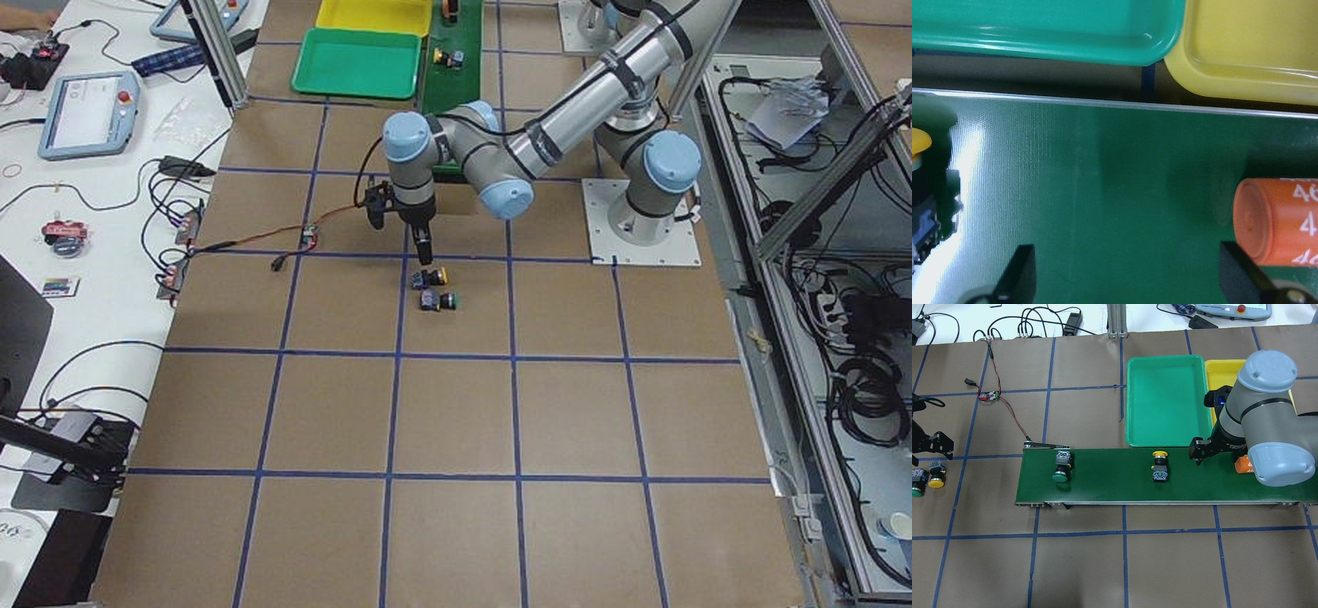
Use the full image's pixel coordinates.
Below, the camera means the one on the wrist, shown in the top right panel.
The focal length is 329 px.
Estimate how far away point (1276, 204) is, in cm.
16.9
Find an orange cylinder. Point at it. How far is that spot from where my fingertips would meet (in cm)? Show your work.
Where the fingertips would meet: at (1125, 252), depth ≈ 16.0 cm
Orange cylinder: at (1283, 222), depth ≈ 16.6 cm
Ahead = object depth − fingertip depth = 16.6 − 16.0 = 0.6 cm
Right of the fingertips ≈ 8.1 cm
Down from the fingertips ≈ -1.3 cm
Straight-line distance = √(ahead² + right² + down²) = √(0.6² + 8.1² + (-1.3)²) = 8.2 cm
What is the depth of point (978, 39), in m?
0.223
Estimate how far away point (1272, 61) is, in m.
0.249
